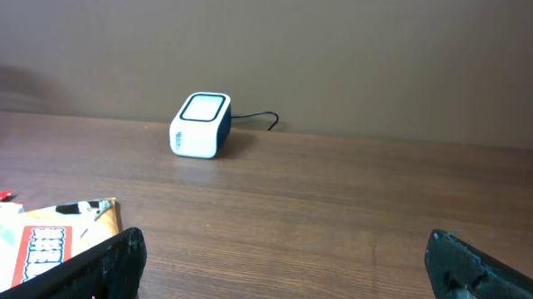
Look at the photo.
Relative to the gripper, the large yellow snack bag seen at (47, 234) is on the left.
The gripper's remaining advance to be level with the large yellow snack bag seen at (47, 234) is 0.156 meters.
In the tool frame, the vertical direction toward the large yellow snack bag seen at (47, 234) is down.
